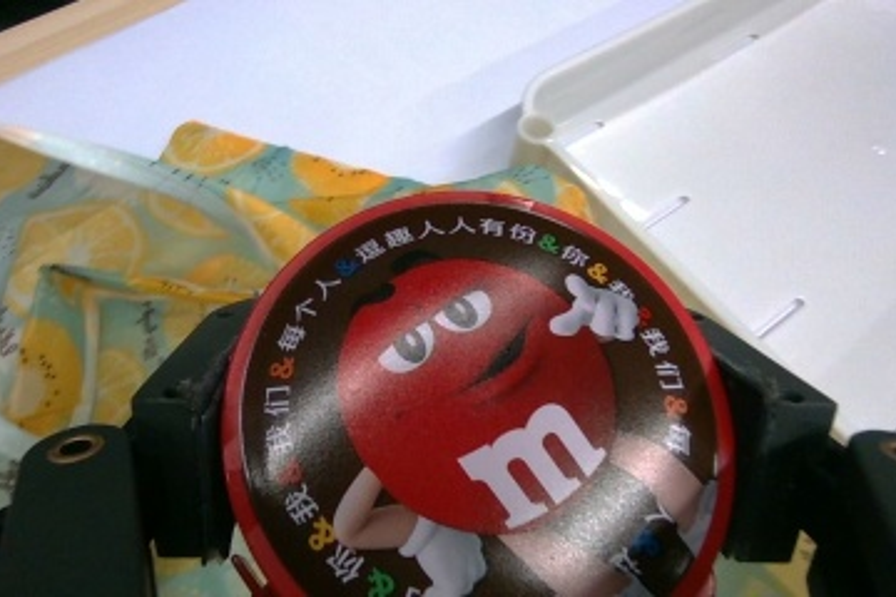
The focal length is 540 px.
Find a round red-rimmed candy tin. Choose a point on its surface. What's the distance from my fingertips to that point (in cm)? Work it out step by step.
Where the fingertips would meet: pixel (449, 334), depth ≈ 11.4 cm
Round red-rimmed candy tin: pixel (479, 436), depth ≈ 7.0 cm
Forward = object depth - fingertip depth = 7.0 - 11.4 = -4.4 cm
Right of the fingertips ≈ 0.0 cm
Down from the fingertips ≈ 1.0 cm
Distance = sqrt(forward^2 + right^2 + down^2) = sqrt((-4.4)^2 + 0.0^2 + 1.0^2) = 4.5 cm
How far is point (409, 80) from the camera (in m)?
0.285
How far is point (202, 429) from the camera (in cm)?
6.9
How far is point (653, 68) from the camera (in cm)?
27.6
